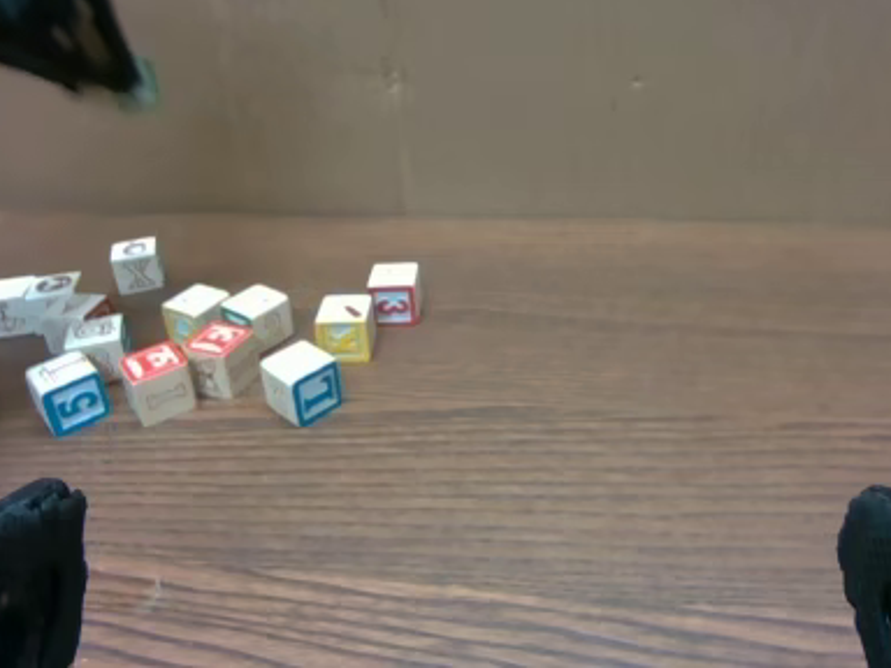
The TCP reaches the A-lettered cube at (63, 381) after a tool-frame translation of 22.6 centimeters to the left, 16.0 centimeters down and 26.0 centimeters forward.
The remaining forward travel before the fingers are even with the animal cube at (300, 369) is 26.1 centimeters.
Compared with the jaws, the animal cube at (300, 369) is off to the left.
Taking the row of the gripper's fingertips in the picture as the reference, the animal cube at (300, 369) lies above it.
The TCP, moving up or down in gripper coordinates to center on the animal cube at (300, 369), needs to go 15.2 centimeters down.
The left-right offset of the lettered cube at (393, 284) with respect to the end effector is 5.9 centimeters to the left.
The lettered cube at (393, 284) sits 47.7 centimeters from the camera.
